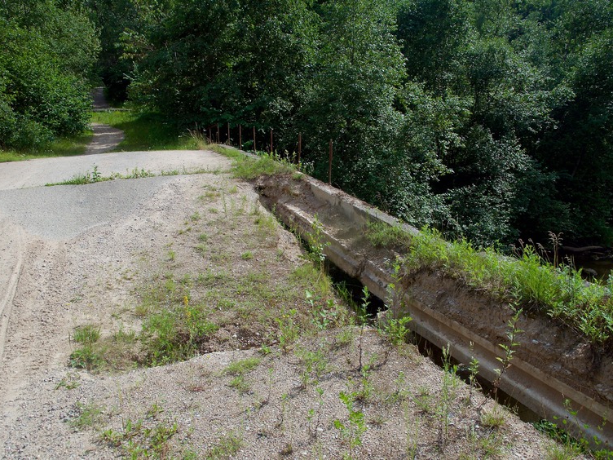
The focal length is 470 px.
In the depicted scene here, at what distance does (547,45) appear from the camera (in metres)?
20.6

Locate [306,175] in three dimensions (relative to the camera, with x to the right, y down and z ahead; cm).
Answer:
(1, -107, 928)

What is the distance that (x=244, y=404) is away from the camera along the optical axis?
3762 mm

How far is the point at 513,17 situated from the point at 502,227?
1611cm

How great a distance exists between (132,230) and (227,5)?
12.1m

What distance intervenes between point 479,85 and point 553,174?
12.4 feet

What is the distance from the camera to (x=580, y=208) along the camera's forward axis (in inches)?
661

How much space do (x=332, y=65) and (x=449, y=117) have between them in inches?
127

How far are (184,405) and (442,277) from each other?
3.08m

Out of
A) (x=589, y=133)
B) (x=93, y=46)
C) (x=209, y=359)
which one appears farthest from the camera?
(x=93, y=46)

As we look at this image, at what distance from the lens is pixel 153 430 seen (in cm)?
344

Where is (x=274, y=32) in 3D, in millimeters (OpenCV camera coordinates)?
(-1095, -6709, 16015)

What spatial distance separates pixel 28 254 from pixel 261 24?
12871 millimetres

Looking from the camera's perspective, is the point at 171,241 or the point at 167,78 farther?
the point at 167,78

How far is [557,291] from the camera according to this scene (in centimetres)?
441

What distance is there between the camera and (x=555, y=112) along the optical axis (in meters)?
16.7

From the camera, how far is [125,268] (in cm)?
618

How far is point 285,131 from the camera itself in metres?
15.7

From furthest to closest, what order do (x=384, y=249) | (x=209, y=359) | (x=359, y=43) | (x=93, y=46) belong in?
(x=93, y=46), (x=359, y=43), (x=384, y=249), (x=209, y=359)

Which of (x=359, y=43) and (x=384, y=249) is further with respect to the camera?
(x=359, y=43)

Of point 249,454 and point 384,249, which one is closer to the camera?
point 249,454

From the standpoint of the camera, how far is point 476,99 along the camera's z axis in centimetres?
1572

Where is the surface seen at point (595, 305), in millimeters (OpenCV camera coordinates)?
(2513, 656, 4152)
